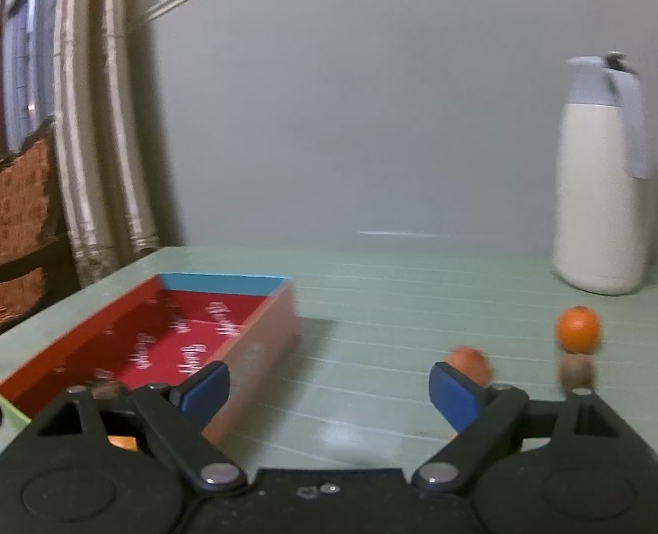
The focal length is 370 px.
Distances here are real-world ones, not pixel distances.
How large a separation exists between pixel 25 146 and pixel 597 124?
55.83 inches

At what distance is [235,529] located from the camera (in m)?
0.042

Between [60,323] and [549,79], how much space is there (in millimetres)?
751

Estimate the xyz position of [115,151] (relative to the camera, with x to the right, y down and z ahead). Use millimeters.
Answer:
(-461, -254, 679)

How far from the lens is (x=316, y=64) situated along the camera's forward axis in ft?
1.731

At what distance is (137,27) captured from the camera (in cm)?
64.3

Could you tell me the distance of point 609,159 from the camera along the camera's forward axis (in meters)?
0.284

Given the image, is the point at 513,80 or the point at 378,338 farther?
the point at 513,80

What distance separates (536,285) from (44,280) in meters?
1.025

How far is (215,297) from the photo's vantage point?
1.221 ft

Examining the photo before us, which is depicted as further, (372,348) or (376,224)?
(376,224)

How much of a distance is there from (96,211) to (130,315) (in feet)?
1.553

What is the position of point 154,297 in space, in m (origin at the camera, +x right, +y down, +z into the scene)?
(-0.192, 0.033, 0.375)

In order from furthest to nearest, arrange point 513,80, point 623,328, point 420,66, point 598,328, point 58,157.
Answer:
point 58,157 > point 420,66 > point 513,80 > point 623,328 > point 598,328

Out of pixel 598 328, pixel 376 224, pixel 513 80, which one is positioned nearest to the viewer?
pixel 598 328

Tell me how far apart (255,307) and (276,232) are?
0.324 metres

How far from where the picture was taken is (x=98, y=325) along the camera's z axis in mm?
301

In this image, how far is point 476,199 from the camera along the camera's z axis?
1.622 feet

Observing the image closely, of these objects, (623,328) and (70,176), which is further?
(70,176)

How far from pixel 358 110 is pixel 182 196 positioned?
1.398 feet

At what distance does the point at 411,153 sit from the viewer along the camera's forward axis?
0.516 metres

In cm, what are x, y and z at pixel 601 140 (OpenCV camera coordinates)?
(27.7, -13.2, 28.6)

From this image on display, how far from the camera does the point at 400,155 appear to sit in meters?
0.523
